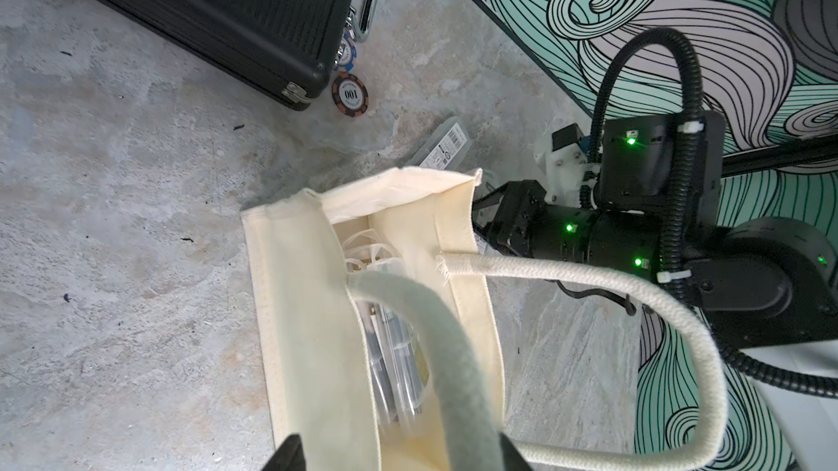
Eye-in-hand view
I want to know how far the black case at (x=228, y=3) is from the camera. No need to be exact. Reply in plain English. It's about 240 mm away.
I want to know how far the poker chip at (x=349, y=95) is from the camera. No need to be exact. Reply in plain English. It's about 355 mm away.
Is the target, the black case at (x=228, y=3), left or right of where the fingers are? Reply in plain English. Left for the black case at (x=228, y=3).
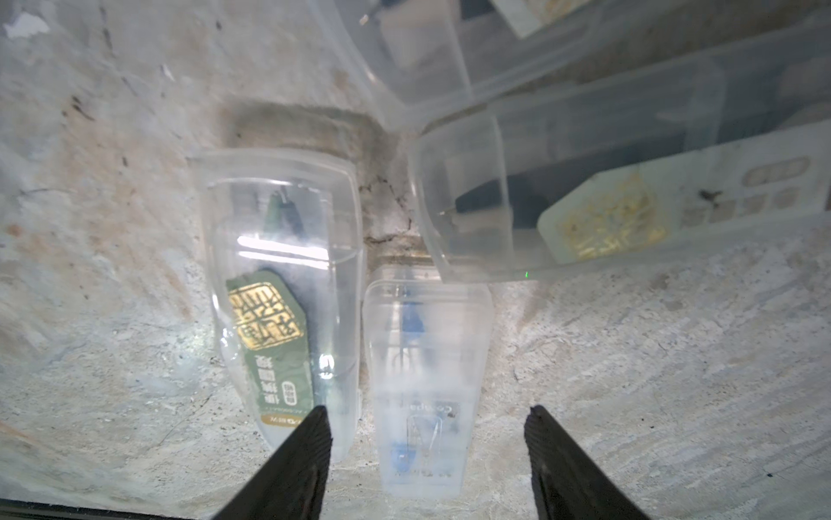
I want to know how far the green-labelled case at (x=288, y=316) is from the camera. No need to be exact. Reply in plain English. It's about 94 mm away.
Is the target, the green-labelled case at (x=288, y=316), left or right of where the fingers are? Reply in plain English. Left for the green-labelled case at (x=288, y=316).
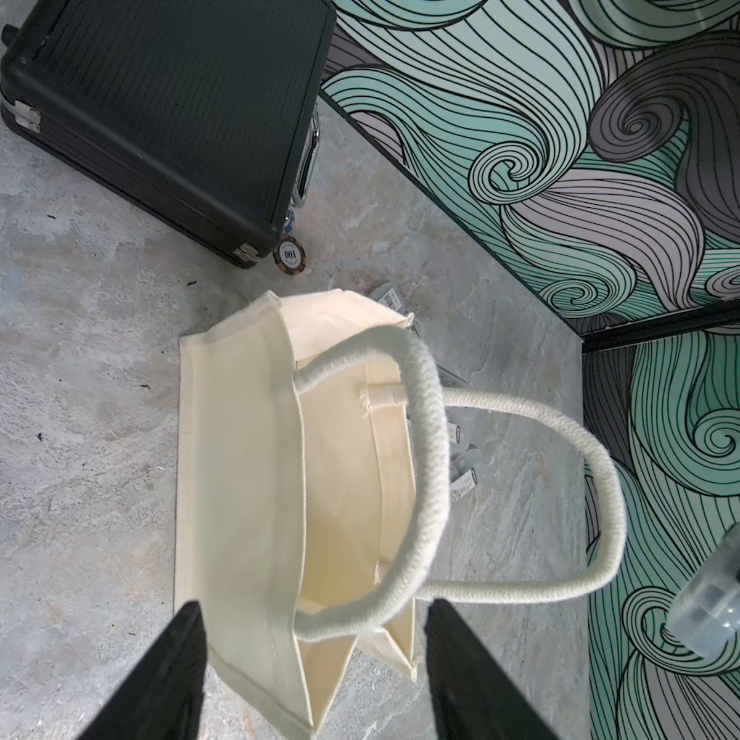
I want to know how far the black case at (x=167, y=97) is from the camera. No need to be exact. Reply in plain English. It's about 323 mm away.
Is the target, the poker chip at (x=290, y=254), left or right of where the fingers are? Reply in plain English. Left for the poker chip at (x=290, y=254).
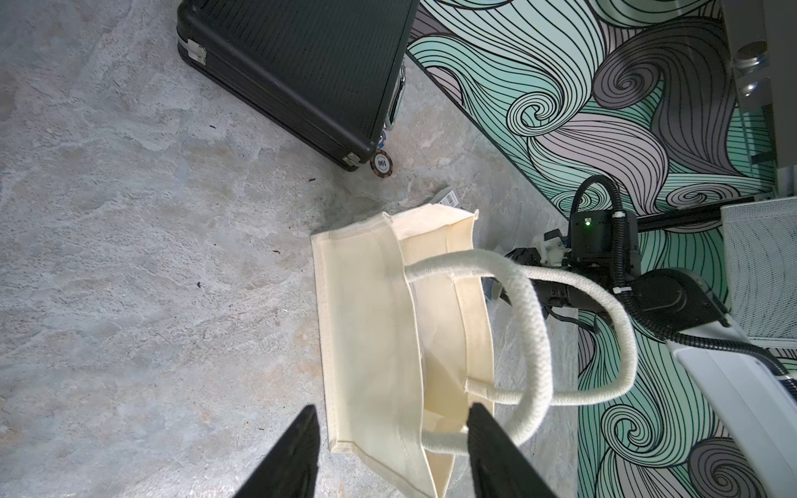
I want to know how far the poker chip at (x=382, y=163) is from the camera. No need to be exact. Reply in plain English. It's about 425 mm away.
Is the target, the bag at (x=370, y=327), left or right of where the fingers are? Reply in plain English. Left for the bag at (x=370, y=327).
